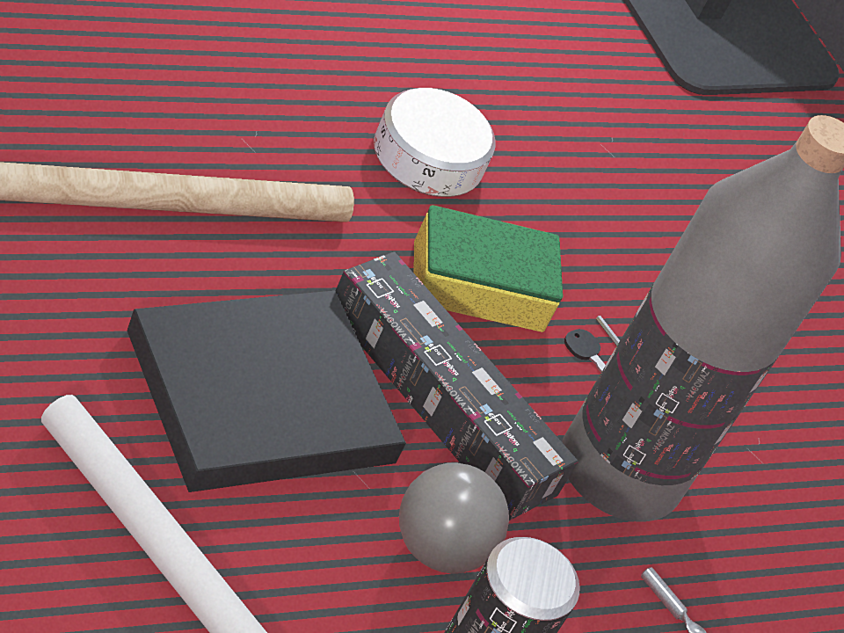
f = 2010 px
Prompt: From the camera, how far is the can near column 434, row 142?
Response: 4.7 ft

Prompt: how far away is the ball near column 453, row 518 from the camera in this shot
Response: 3.9 ft

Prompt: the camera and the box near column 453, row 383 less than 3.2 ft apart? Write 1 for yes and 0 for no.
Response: 0

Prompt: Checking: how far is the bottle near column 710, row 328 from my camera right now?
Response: 3.9 ft

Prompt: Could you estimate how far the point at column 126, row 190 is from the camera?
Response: 4.4 ft

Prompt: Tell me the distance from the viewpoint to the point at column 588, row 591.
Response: 4.1 ft

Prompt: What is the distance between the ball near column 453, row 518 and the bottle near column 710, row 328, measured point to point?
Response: 0.6 ft

